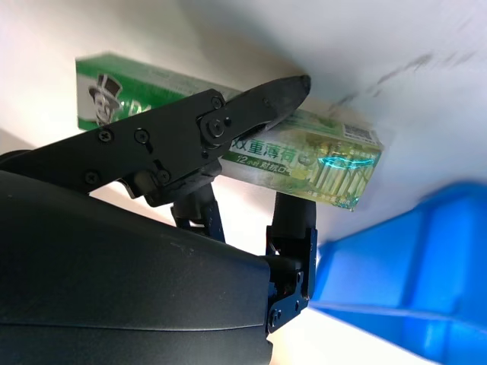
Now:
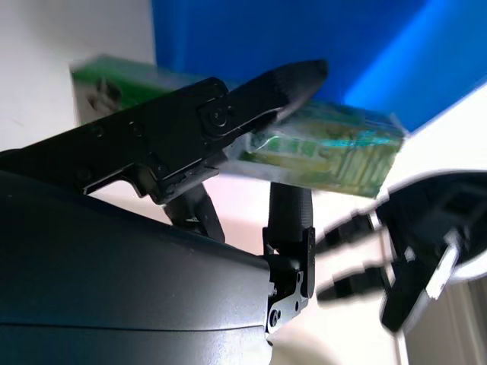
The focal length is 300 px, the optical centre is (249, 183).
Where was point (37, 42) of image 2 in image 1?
[261, 209]
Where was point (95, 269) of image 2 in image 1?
on the gripper
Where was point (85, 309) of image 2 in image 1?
on the gripper
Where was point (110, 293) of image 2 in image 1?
on the gripper
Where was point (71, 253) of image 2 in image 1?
on the gripper
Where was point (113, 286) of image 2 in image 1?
on the gripper
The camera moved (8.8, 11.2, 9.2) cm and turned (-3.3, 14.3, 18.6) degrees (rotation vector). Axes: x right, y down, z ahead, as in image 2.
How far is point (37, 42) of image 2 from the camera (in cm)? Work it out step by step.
In image 1: (261, 209)
Lens distortion: small
Without the rotation = (261, 209) rotated by (3.3, -14.3, -18.6) degrees = (192, 199)
Shift in y = 199 - 42 = 157 px
Pixels from centre = 199 - 183 = 16 px
Depth = (focal length × move down - pixels from centre × move ahead) / shift = (300 × 11.2 - 16 × 9.2) / 157 = (3360 - 147.2) / 157 = 3212.8 / 157 = 20.5 cm
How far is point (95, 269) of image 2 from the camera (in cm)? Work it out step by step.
In image 1: it moves with the camera, so can't triangulate
Depth ≈ 5.6 cm
